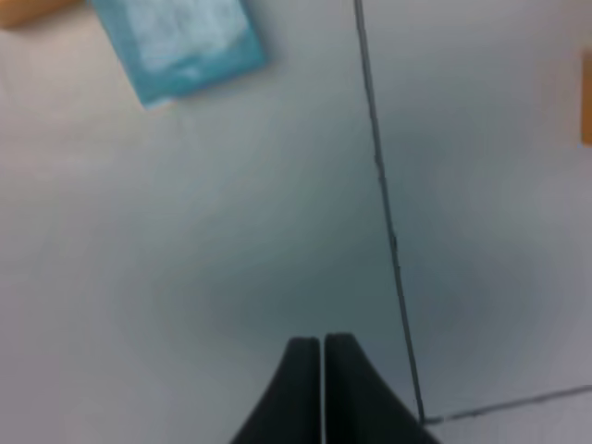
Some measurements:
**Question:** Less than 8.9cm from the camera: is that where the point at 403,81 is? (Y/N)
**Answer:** N

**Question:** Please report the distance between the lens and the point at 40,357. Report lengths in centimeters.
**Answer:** approximately 23.1cm

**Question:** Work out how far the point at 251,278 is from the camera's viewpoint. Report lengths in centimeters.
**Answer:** approximately 23.4cm

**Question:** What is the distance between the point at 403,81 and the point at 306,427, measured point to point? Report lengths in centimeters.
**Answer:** approximately 16.5cm

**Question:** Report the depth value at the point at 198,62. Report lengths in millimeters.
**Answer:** approximately 204mm

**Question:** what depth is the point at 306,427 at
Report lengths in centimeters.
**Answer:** approximately 8.2cm

